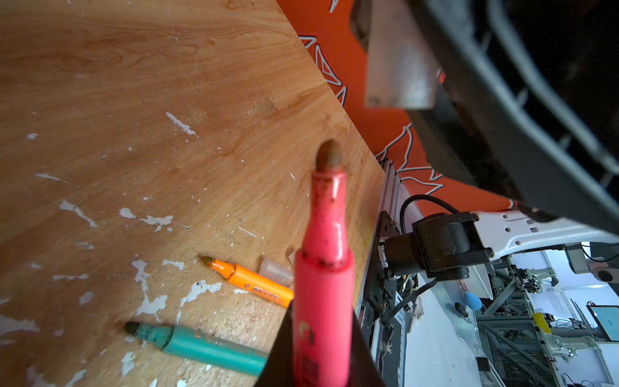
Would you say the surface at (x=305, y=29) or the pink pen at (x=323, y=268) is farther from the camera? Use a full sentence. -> Between the surface at (x=305, y=29) and the pink pen at (x=323, y=268), the more distant from the lens is the surface at (x=305, y=29).
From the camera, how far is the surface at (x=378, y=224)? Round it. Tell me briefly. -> The camera depth at the surface at (x=378, y=224) is 44 cm.
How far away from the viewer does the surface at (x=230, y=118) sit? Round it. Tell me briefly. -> The depth of the surface at (x=230, y=118) is 26 cm.
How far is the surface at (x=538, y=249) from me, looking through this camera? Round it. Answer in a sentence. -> The distance between the camera and the surface at (x=538, y=249) comes out to 29 cm.
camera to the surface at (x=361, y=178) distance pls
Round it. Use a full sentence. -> Along the camera's viewing axis, the surface at (x=361, y=178) is 45 cm out.
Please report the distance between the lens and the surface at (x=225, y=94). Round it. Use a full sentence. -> The range from the camera to the surface at (x=225, y=94) is 26 cm.
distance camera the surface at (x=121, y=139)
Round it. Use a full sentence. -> The surface at (x=121, y=139) lies at roughly 17 cm from the camera.
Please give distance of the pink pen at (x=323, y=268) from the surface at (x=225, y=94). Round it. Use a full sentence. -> The pink pen at (x=323, y=268) and the surface at (x=225, y=94) sit about 27 cm from each other.
